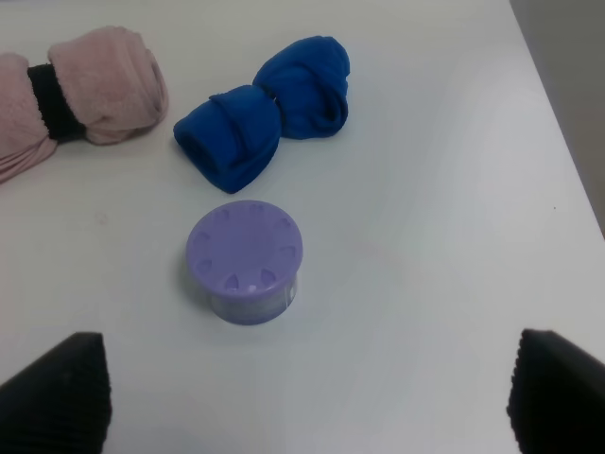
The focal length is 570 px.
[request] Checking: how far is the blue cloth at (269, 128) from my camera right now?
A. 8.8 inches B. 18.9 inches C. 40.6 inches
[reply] B
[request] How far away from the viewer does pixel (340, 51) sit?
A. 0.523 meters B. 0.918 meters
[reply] A
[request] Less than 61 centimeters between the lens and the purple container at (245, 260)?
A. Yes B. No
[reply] A
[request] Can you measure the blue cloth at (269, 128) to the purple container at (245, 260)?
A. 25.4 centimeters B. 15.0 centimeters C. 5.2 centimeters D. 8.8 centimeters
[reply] B
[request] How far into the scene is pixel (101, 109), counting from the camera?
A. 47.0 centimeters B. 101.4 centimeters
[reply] A
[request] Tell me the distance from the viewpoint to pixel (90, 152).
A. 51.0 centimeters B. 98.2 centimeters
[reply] A
